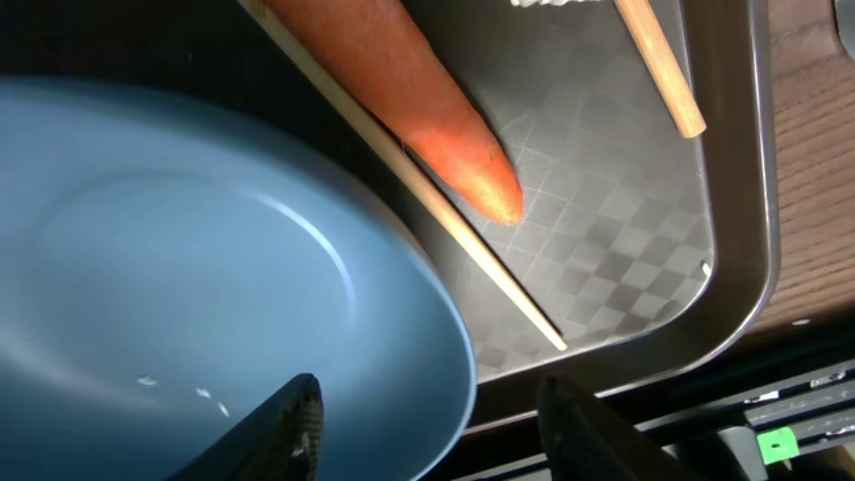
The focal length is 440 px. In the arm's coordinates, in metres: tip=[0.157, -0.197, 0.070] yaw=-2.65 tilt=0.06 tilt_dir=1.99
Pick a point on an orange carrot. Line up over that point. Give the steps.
Orange carrot: at (448, 127)
Going straight down, the gripper lands at: (429, 227)
Offset right in the picture ≈ 0.005 m
Offset up in the picture ≈ 0.041 m
Picture right, in the arm's axes = (cos(yaw), sin(yaw)) = (cos(-2.65), sin(-2.65)) = (-0.882, -0.472)
Picture up, in the arm's axes = (-sin(yaw), cos(yaw)) = (0.472, -0.882)
Move = offset right × picture right + offset up × picture up = 0.005 × (-0.882, -0.472) + 0.041 × (0.472, -0.882) = (0.015, -0.039) m
Goal = tip + move = (0.157, -0.197) + (0.015, -0.039) = (0.172, -0.236) m
Distance to move = √(0.015² + (-0.039)²) = 0.042 m
Lined up already (within 0.02 m)? 0.042 ≥ 0.02, so no
